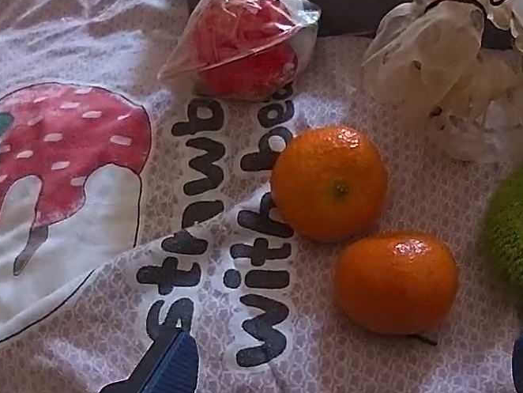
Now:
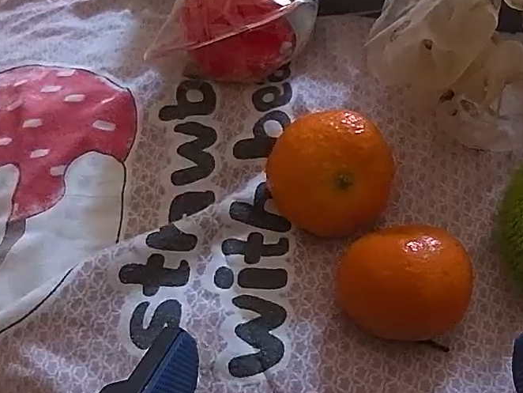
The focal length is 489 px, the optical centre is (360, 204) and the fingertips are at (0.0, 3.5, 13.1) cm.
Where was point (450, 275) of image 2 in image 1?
[435, 275]
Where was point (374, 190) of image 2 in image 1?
[369, 200]
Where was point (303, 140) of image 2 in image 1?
[304, 154]
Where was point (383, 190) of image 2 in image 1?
[377, 200]
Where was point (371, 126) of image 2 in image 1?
[366, 140]
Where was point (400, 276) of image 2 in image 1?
[389, 276]
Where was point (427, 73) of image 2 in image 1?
[418, 90]
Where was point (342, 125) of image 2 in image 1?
[338, 140]
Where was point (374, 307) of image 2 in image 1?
[366, 304]
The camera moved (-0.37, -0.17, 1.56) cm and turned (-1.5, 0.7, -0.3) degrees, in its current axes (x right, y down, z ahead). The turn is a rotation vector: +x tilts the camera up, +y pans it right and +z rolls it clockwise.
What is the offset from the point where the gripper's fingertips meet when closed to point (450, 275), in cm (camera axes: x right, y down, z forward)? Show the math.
Match in image 1: (435, 275)
Lens distortion: small
With the camera's turn undone = (435, 275) rotated by (1.5, -0.7, 0.3) degrees = (428, 262)
Shift in x = 428 − 450 = -22 px
Pixels from centre = 428 − 360 = 68 px
Depth = (focal length × move right − pixels from centre × move ahead) ÷ shift = (489 × (-0.37) − 68 × 1.56) ÷ (-22) = (-180.93 − 106.08) ÷ (-22) = -287.01 ÷ (-22) = 13.0 cm
Right of the camera = (x − centre x) × depth ÷ focal length = (450 − 360) × 13.0 ÷ 489 = 2.4 cm
Down from the camera = (y − centre y) × depth ÷ focal length = (275 − 204) × 13.0 ÷ 489 = 1.9 cm
From the fingertips = (right, down, depth) − fingertips = (2.4, 1.9, 13.0) − (0.0, 3.5, 13.1) = (2.4, -1.6, -0.1) cm
Between the fingers? maybe
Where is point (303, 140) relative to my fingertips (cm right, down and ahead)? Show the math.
Match in image 1: (304, 154)
Lens distortion: small
With the camera's turn undone = (304, 154) rotated by (1.5, -0.7, 0.3) degrees = (298, 141)
Shift in x = 298 − 303 = -5 px, too small to triangulate
Estimated depth ≈ 14.7 cm
Right of the camera = (x − centre x) × depth ÷ focal length = (303 − 360) × 14.7 ÷ 489 = -1.7 cm
Down from the camera = (y − centre y) × depth ÷ focal length = (140 − 204) × 14.7 ÷ 489 = -1.9 cm
From the fingertips = (right, down, depth) − fingertips = (-1.7, -1.9, 14.7) − (0.0, 3.5, 13.1) = (-1.7, -5.4, 1.6) cm
Between the fingers? no
